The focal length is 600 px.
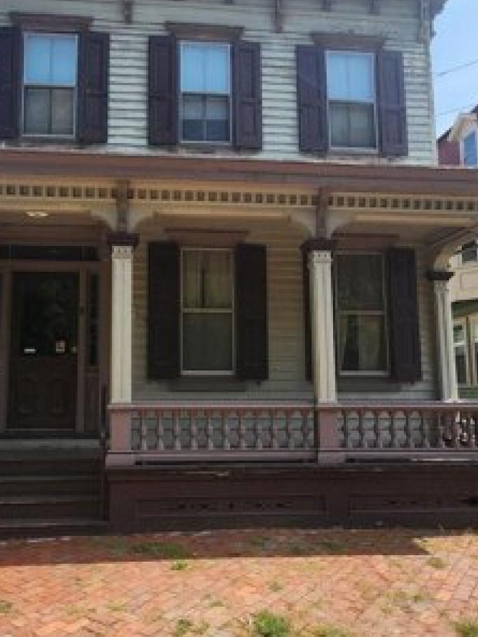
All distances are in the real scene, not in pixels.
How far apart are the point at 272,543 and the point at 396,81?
707cm

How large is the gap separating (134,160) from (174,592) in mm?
4279

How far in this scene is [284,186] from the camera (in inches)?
270

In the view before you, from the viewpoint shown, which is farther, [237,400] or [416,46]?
[416,46]

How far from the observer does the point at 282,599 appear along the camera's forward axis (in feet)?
14.4

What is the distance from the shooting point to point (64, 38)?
858cm

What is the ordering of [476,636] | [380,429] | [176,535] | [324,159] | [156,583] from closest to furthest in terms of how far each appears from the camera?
[476,636], [156,583], [176,535], [380,429], [324,159]

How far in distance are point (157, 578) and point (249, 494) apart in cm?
187

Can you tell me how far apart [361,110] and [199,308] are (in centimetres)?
395

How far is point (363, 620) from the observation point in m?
4.05

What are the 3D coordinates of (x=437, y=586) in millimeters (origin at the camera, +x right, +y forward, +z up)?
(1535, 4797, -2095)

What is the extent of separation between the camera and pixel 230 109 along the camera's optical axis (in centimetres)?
892

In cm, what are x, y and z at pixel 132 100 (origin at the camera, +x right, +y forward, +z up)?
(-156, 867, 318)

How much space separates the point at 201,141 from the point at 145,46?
64.6 inches

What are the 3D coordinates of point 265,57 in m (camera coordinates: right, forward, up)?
(0.38, 9.15, 3.92)

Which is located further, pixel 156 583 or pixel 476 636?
pixel 156 583

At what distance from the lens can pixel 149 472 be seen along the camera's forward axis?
20.5ft

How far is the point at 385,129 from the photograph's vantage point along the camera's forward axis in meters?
9.26

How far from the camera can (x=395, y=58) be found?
944cm

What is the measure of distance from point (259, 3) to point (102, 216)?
485 centimetres

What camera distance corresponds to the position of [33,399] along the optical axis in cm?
815

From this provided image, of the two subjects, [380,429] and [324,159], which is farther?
[324,159]

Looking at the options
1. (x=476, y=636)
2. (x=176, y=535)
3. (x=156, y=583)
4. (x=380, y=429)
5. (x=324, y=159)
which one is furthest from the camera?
(x=324, y=159)
